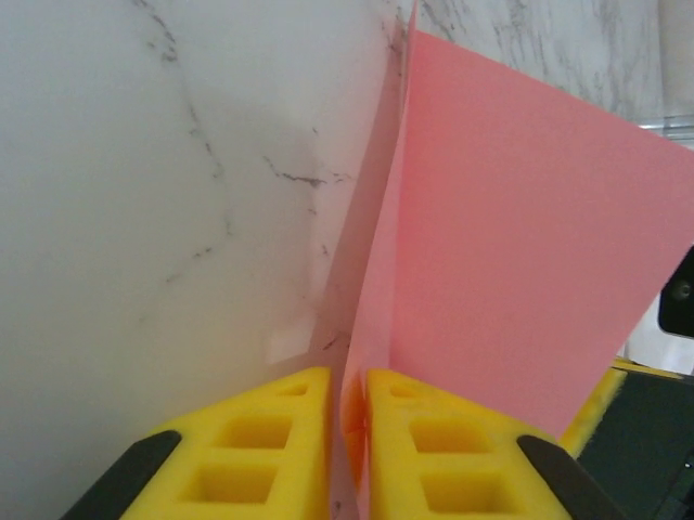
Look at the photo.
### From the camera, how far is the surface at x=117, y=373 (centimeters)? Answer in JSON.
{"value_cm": 6.5}

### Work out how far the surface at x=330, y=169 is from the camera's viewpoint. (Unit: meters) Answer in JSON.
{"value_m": 0.096}

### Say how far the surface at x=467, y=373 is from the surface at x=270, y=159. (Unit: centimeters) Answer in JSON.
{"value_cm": 7.9}

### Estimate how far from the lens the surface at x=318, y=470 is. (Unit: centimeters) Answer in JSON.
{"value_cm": 6.9}

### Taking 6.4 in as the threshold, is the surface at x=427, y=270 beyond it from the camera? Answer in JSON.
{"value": false}

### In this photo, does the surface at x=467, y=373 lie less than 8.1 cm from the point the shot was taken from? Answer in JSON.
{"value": false}

